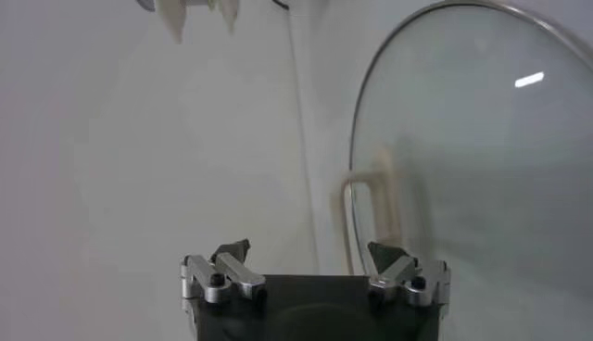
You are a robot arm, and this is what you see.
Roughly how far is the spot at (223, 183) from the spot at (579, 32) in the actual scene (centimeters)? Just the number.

56.5

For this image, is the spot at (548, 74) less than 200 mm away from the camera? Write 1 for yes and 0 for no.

1

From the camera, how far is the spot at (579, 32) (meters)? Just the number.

0.127

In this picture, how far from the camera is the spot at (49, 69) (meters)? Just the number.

0.568

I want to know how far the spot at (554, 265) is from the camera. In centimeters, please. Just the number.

14.9

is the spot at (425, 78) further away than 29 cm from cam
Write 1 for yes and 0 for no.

0

